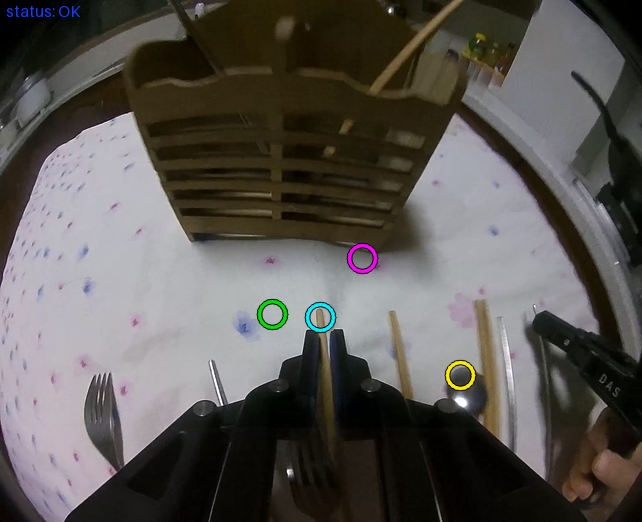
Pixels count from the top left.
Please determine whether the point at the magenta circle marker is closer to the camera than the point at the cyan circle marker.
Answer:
no
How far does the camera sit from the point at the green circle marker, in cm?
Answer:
About 16.5 centimetres from the camera.
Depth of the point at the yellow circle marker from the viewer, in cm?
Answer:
15.3 centimetres.
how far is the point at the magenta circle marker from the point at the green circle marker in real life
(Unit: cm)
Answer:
Best guess: 8.0 centimetres.
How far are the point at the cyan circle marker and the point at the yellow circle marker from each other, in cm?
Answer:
It's about 11.2 centimetres.
